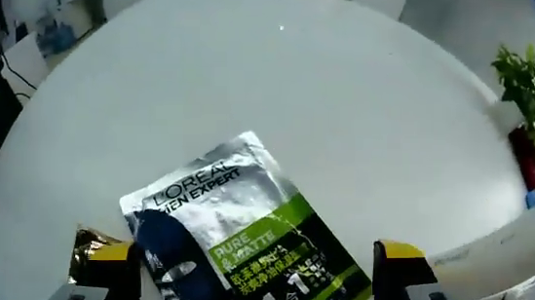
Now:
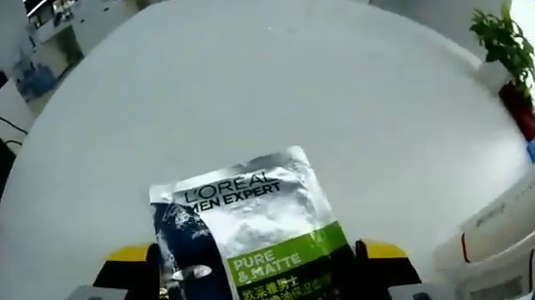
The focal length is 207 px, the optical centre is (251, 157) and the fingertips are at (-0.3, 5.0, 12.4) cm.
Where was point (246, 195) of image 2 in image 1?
[210, 186]
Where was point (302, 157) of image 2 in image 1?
[256, 141]
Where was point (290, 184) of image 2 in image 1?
[249, 168]
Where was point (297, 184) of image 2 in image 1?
[255, 167]
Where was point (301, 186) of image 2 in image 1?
[259, 168]
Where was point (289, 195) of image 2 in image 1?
[250, 178]
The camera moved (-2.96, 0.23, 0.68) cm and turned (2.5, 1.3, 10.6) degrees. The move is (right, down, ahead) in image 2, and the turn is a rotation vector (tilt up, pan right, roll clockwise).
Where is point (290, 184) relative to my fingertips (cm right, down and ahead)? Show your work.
In image 1: (249, 168)
Lens distortion: small
Without the rotation = (249, 168) rotated by (-2.5, -1.3, -10.6) degrees = (247, 178)
Shift in x = 247 - 290 = -43 px
Pixels from centre = 247 - 251 = -4 px
Depth = (focal length * move right - pixels from centre * move ahead) / shift = (207 * (-2.96) - (-4) * 0.68) / (-43) = (-612.72 - (-2.72)) / (-43) = -610 / (-43) = 14.2 cm
Right of the camera = (x - centre x) * depth / focal length = (290 - 251) * 14.2 / 207 = 2.7 cm
Down from the camera = (y - centre y) * depth / focal length = (184 - 157) * 14.2 / 207 = 1.9 cm
Offset = (right, down, depth) - fingertips = (2.7, 1.9, 14.2) - (-0.3, 5.0, 12.4) = (3.0, -3.1, 1.8) cm
If I closed now, would that point be between the fingertips? no
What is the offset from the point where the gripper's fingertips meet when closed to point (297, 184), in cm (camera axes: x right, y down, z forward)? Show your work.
In image 1: (255, 167)
Lens distortion: small
Without the rotation = (255, 167) rotated by (-2.5, -1.3, -10.6) degrees = (253, 176)
Shift in x = 253 - 297 = -44 px
Pixels from centre = 253 - 251 = 2 px
Depth = (focal length * move right - pixels from centre * move ahead) / shift = (207 * (-2.96) - 2 * 0.68) / (-44) = (-612.72 - 1.36) / (-44) = -614.08 / (-44) = 14.0 cm
Right of the camera = (x - centre x) * depth / focal length = (297 - 251) * 14.0 / 207 = 3.1 cm
Down from the camera = (y - centre y) * depth / focal length = (184 - 157) * 14.0 / 207 = 1.8 cm
Offset = (right, down, depth) - fingertips = (3.1, 1.8, 14.0) - (-0.3, 5.0, 12.4) = (3.4, -3.2, 1.6) cm
If I closed now, would that point be between the fingertips? no
